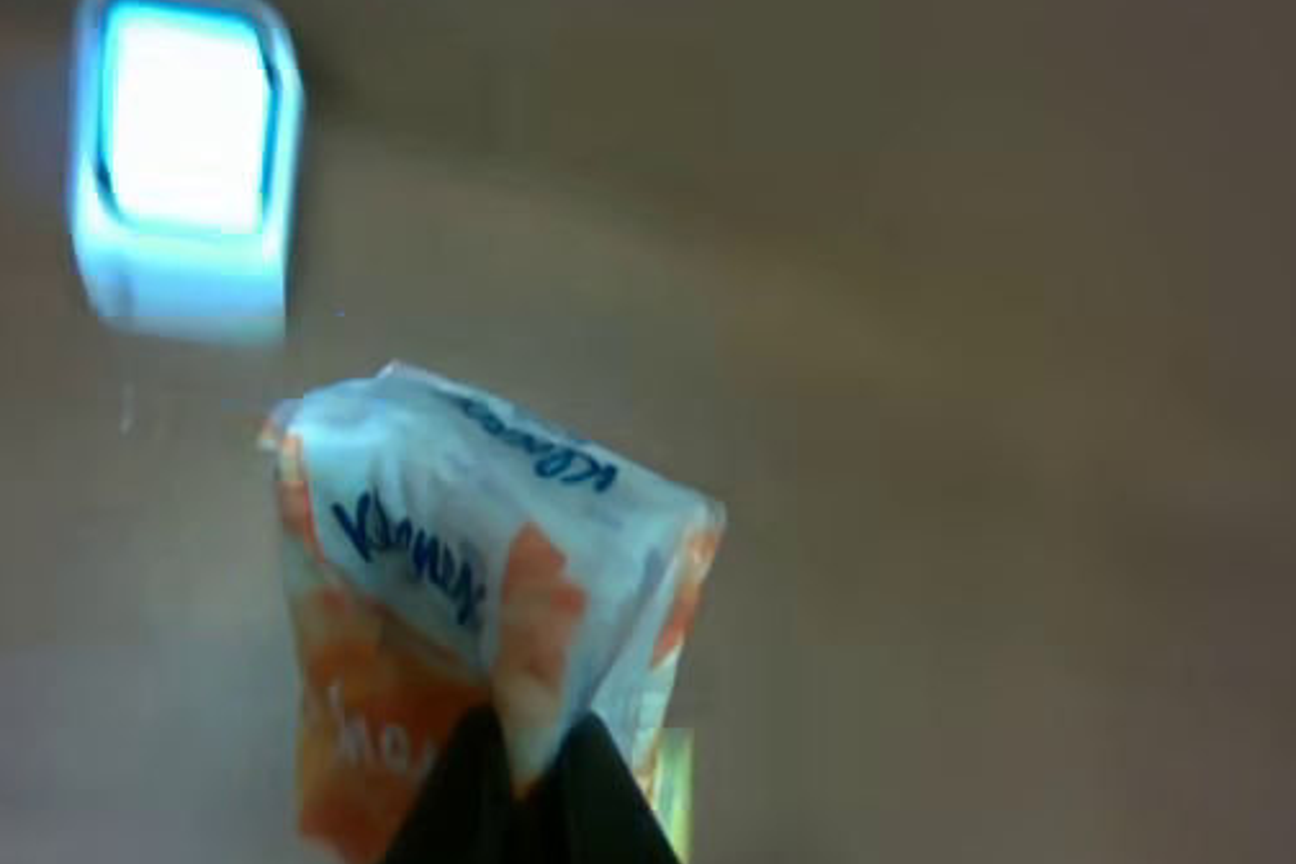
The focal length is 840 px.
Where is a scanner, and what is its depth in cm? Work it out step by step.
Position in the image: (186, 153)
Edges: (71, 160), (297, 168)
Size in pixels = √((297 - 71)² + (168 - 160)²) = 226 px
Physical size ≈ 9.3 cm
Depth = focal length · physical size / size in pixels = 840 · 9.3 / 226 = 34.6 cm
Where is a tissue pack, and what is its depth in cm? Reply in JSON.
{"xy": [477, 605], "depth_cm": 9.3}
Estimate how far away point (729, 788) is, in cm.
40.6
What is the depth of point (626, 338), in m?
0.46
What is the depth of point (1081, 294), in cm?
53.0
